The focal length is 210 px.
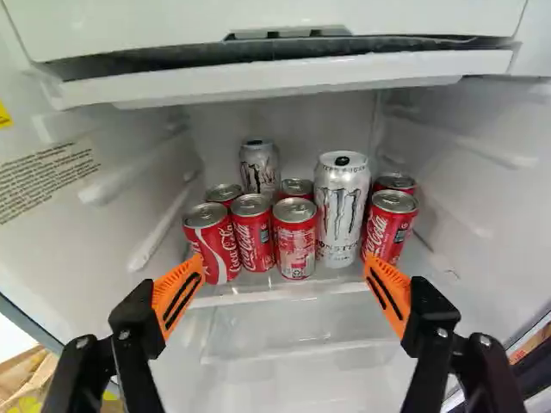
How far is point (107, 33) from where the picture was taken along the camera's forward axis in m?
0.117

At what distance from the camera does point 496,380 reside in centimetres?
8.2

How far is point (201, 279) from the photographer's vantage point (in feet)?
0.587

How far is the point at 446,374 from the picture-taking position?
0.283 ft

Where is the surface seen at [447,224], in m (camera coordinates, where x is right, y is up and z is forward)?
(0.227, -0.013, 0.283)

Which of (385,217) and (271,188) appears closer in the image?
(385,217)

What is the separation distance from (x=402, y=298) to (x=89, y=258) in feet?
0.791

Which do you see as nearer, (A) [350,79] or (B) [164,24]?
(B) [164,24]

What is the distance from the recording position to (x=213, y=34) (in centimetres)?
12.3

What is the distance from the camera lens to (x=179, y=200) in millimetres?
329

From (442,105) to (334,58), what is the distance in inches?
8.79

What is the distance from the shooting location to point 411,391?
81 mm

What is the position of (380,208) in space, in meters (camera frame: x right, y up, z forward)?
(0.115, 0.009, 0.246)

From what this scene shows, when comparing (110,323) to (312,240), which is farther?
(312,240)

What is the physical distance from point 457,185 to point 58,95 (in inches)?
15.94

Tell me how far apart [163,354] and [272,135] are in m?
0.421

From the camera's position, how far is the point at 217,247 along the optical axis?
24.7cm

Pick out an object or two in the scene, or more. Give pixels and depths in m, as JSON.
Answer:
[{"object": "taller silver can", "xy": [342, 211], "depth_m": 0.240}, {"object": "shelf", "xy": [275, 295], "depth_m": 0.256}]
